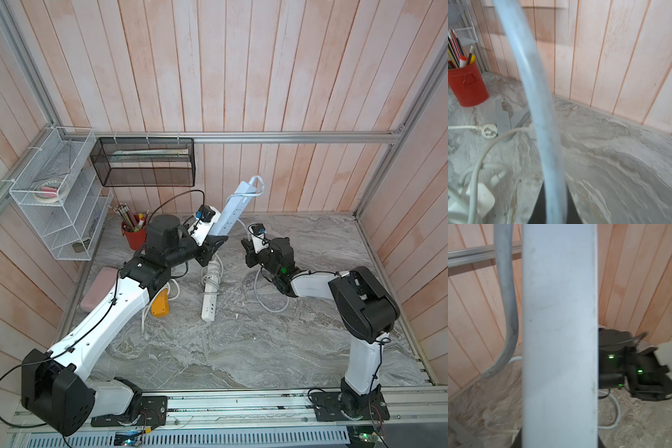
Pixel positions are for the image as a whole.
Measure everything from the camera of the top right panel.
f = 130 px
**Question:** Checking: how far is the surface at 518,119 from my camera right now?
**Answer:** 314 millimetres

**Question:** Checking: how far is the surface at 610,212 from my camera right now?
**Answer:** 194 millimetres

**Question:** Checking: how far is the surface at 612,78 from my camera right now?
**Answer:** 336 millimetres

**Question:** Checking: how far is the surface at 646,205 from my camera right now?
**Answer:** 201 millimetres

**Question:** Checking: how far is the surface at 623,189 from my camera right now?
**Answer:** 217 millimetres

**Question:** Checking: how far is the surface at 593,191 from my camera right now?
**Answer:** 214 millimetres

